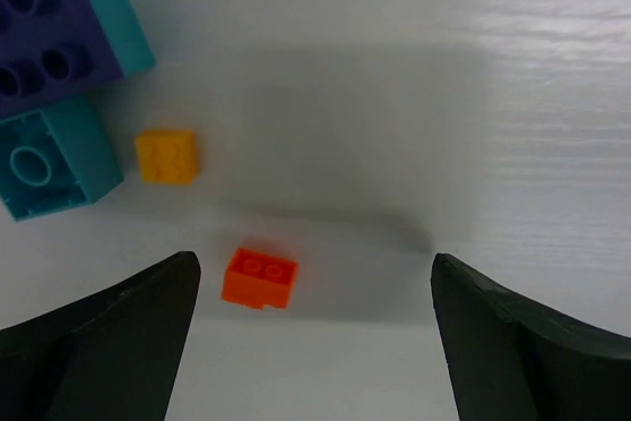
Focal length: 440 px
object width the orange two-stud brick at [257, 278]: 2.4cm
